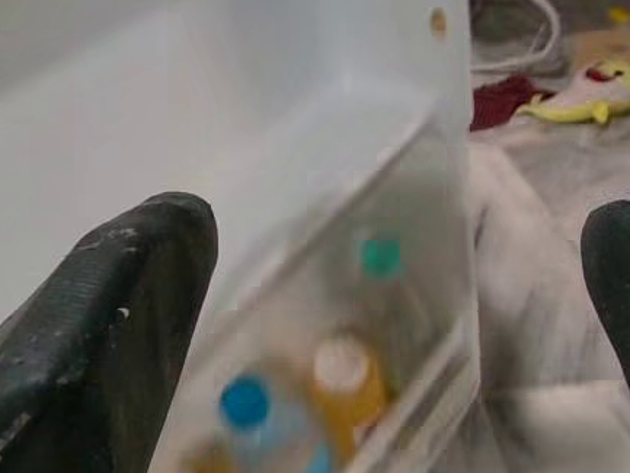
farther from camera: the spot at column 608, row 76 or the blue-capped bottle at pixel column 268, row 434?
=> spot at column 608, row 76
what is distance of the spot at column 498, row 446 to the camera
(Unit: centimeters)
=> 81.2
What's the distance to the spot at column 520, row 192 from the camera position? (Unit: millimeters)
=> 1095
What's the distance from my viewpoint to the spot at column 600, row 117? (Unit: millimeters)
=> 1157
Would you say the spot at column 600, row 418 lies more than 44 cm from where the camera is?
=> Yes.
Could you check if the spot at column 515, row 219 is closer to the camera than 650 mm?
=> No.
